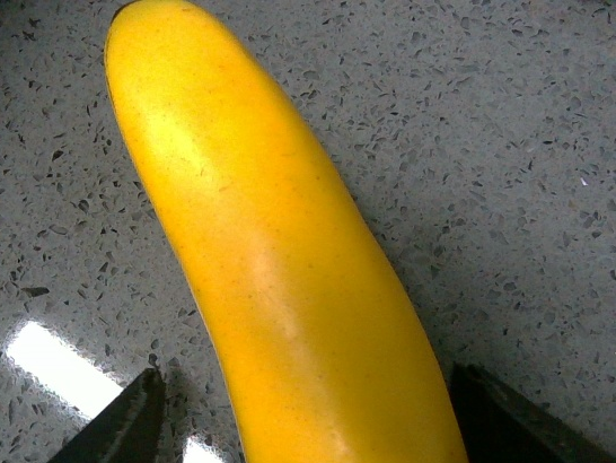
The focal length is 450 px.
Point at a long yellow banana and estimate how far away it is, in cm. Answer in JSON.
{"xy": [353, 446], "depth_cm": 6.9}
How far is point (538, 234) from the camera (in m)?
0.115
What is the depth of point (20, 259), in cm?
11.7
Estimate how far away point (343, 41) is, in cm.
12.9
